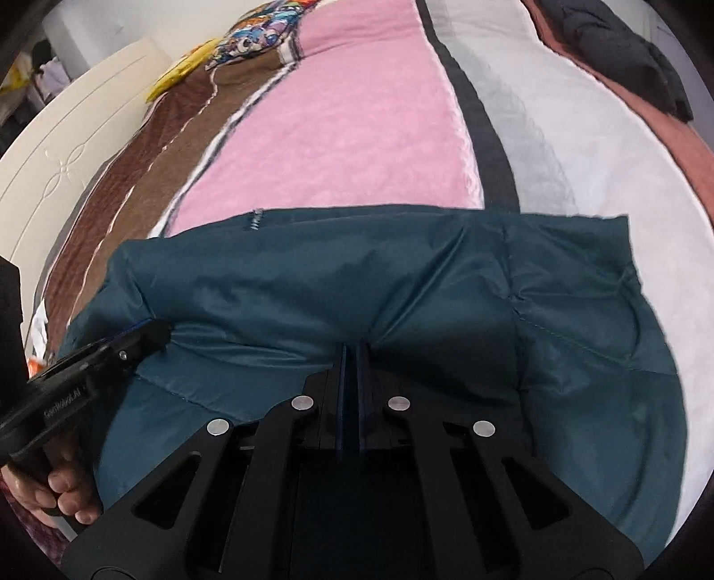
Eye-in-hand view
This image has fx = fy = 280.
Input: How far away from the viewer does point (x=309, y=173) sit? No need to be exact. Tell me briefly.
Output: I'd estimate 0.24 m.
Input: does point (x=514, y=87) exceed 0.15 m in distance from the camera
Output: Yep.
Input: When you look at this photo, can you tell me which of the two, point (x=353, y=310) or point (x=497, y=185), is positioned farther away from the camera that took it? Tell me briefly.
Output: Farther: point (x=497, y=185)
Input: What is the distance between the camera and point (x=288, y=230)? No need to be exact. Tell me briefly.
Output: Close to 0.14 m.
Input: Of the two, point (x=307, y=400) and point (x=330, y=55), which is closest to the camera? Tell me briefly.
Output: Closer: point (x=307, y=400)
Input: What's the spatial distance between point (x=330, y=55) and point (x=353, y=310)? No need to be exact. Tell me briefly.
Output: Best guess: 0.74 m.
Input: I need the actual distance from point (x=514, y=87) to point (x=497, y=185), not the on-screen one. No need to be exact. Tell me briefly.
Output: My estimate is 0.23 m.
